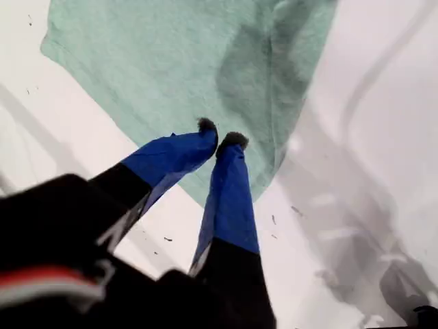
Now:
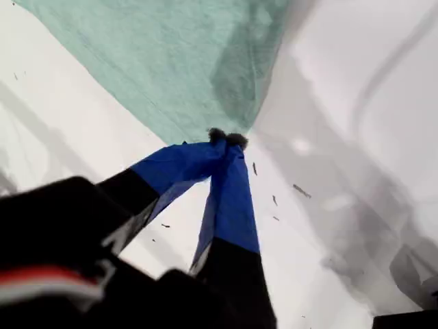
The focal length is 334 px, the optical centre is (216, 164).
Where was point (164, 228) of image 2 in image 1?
[166, 242]
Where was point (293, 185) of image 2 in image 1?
[292, 206]
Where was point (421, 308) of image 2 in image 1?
[405, 323]
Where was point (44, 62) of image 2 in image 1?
[56, 80]
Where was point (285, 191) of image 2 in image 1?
[283, 210]
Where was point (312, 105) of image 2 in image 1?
[310, 133]
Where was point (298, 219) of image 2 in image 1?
[295, 236]
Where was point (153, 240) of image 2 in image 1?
[155, 252]
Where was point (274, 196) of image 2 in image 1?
[273, 215]
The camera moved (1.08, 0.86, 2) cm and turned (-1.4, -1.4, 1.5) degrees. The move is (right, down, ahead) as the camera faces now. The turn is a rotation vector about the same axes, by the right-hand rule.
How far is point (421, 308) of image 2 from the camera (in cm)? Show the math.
Match in image 1: (405, 323)
Lens distortion: small
With the camera's turn undone = (405, 323) rotated by (1.4, 1.4, -1.5) degrees = (418, 310)
Disparity in x = 418 − 421 = -3 px, too small to triangulate
Depth ≈ 24.5 cm
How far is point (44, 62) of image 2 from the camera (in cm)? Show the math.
Match in image 1: (56, 80)
Lens distortion: small
With the camera's turn undone = (56, 80) rotated by (1.4, 1.4, -1.5) degrees = (63, 76)
Disparity in x = 63 − 44 = 19 px
Pixels from centre = 63 − 216 = -153 px
Depth = (focal length × move right − pixels from centre × move ahead) / disparity = (334 × 1.08 − (-153) × 2) / 19 = (360.72 − (-306)) / 19 = 666.72 / 19 = 35.1 cm
